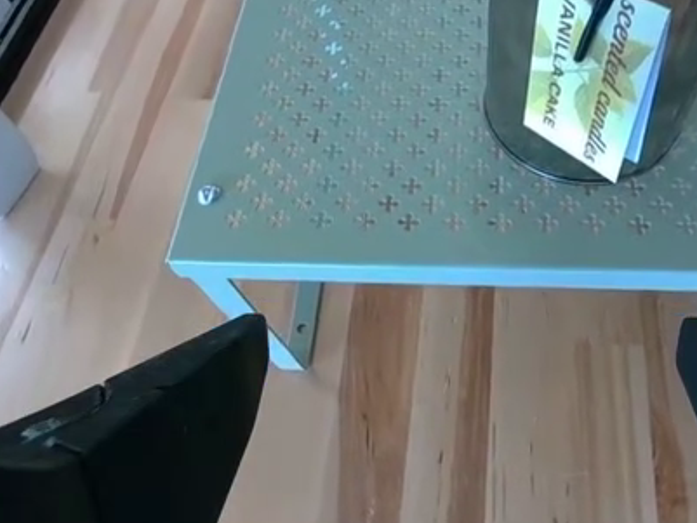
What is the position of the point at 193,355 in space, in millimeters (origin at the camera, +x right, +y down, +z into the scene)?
(-23, 14, 89)

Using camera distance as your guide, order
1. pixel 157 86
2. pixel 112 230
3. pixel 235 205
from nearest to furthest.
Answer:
pixel 235 205
pixel 112 230
pixel 157 86

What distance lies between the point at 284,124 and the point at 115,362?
0.708ft

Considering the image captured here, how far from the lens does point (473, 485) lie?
29.7cm

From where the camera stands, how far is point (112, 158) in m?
0.46

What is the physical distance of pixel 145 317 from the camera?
0.39 meters

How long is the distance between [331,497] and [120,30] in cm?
45.2

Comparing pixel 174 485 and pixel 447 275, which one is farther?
pixel 447 275

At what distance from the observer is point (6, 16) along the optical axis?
21.25 inches

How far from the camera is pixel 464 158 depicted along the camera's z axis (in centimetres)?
21.1

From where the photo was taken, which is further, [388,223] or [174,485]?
[388,223]

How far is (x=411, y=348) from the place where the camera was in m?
0.34

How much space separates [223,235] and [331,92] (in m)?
0.08

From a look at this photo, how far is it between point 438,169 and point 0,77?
462 mm

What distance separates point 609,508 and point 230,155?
254 millimetres

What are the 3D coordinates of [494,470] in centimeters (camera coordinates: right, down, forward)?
(7.9, 11.3, 29.8)

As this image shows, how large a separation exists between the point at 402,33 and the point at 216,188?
111mm

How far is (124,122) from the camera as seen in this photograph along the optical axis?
47.7 centimetres

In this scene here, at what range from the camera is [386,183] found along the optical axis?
212mm

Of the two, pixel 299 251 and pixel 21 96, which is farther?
pixel 21 96

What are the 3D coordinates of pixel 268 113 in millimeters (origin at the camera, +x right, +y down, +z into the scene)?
(-33, -62, 242)

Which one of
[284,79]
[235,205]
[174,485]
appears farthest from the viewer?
[284,79]

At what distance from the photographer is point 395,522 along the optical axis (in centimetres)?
29.6
